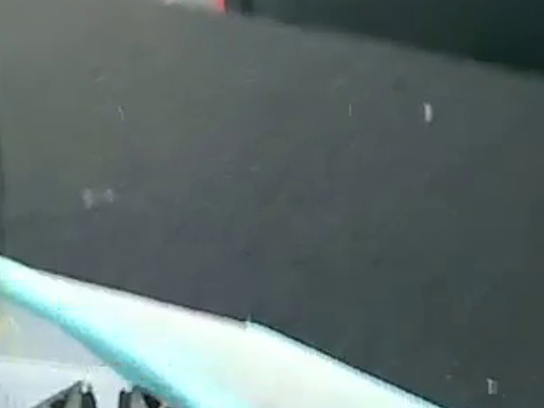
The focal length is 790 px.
Q: depth from camera for point (72, 84)
(in mm) Number only.
A: 501
Q: Can you tell how far point (407, 374) is from the camera (mm)? Number only.
A: 323
Q: How far does the camera sit from point (94, 73) (mm)? Number only.
A: 506
Q: Less than 290 mm between the lens and point (433, 202)?
A: Nope
Q: is point (324, 283) nearer to camera compared to point (108, 190)
A: Yep
Q: Measure point (433, 202) to point (324, 283), straight line. (in mm) Number only.
A: 72
Q: What's the range from the camera to point (240, 226) (mm)? Number only.
A: 394
Q: Measure point (108, 190) to point (240, 226), straight line. (in mm) Number only.
A: 81
